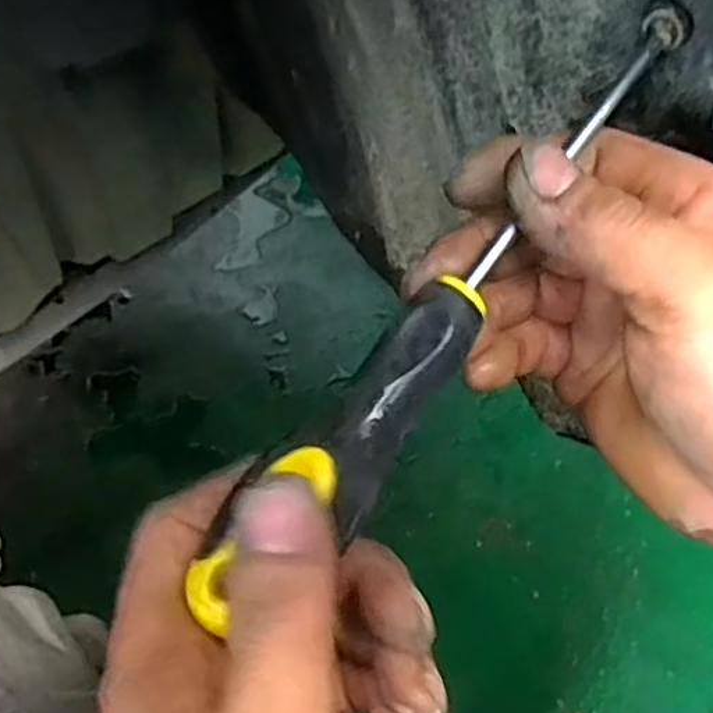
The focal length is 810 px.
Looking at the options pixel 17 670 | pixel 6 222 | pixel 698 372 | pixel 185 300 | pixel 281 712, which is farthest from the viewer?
pixel 185 300

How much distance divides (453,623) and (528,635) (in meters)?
0.077

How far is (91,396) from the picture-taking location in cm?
114.6

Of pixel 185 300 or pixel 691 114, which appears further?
pixel 185 300

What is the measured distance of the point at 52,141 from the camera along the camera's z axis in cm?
53.7

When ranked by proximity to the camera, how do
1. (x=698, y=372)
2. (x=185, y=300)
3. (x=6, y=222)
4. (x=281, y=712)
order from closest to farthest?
(x=281, y=712)
(x=698, y=372)
(x=6, y=222)
(x=185, y=300)

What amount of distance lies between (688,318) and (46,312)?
53.4 cm

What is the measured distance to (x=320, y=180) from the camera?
544 millimetres

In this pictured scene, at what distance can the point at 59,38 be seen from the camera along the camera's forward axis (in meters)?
0.475

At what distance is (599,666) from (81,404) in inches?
29.75

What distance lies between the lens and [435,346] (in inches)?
8.32

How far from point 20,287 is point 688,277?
0.502 meters

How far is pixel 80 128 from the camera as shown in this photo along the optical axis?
0.539 m

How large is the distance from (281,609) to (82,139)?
445 mm

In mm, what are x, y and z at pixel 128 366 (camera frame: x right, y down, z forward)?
(-312, 24, 1168)

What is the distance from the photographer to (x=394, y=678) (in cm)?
20.7

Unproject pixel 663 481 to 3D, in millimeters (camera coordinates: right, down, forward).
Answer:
(92, 38, 230)

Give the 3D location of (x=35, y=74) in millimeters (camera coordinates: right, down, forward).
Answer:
(-175, -151, 491)

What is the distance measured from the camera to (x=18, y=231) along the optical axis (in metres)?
0.567

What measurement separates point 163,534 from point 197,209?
0.493 meters

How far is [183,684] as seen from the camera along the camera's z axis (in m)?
0.181

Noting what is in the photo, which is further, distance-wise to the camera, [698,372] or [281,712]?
[698,372]
